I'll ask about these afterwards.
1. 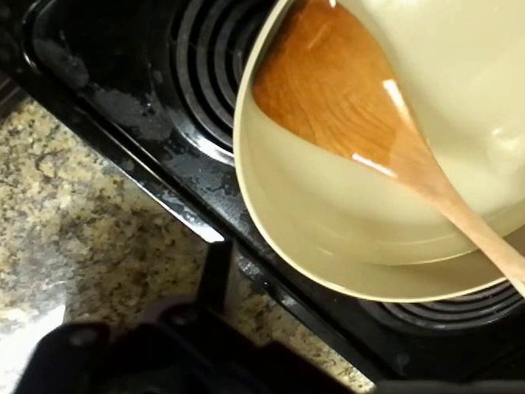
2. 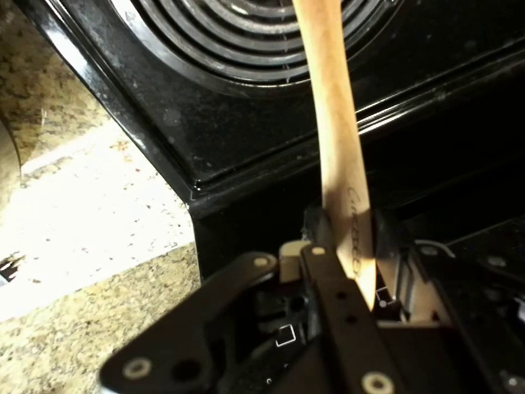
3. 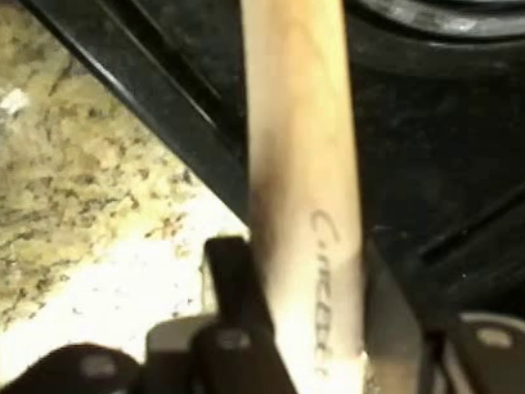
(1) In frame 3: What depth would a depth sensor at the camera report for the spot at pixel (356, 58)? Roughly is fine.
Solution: Roughly 30 centimeters
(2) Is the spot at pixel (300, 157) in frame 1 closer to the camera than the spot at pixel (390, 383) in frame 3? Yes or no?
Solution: No
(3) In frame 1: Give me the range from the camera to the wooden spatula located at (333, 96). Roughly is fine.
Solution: Roughly 36 centimeters
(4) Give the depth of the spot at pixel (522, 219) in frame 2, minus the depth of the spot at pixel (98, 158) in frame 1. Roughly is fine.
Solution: -22 centimeters
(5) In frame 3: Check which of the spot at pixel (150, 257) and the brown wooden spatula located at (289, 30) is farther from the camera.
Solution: The spot at pixel (150, 257)
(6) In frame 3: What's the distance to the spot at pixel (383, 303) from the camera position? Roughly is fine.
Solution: Roughly 16 centimeters
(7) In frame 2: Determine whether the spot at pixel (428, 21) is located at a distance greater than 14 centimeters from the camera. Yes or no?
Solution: Yes
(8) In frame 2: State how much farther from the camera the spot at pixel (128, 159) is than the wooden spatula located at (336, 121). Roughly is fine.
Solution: Roughly 26 centimeters
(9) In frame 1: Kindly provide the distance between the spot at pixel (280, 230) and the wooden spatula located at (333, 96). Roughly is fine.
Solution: Roughly 10 centimeters
